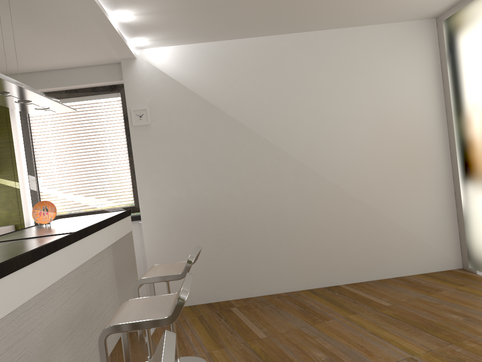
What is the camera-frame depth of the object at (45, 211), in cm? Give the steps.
Edge pixels: (31, 212), (56, 212)
True size across the view: about 19.1 cm
Apparent size = 56 - 31 = 25 px
Focal length: about 420 px
Depth = focal length * true size / apparent size = 420 * 19.1 / 25 = 320.9 cm
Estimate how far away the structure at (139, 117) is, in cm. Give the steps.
Edge pixels: (131, 117), (149, 115)
True size across the view: about 19.1 cm
Apparent size = sqrt((149 - 131)^2 + (117 - 115)^2) = 18 px
Depth = focal length * true size / apparent size = 420 * 19.1 / 18 = 445.7 cm
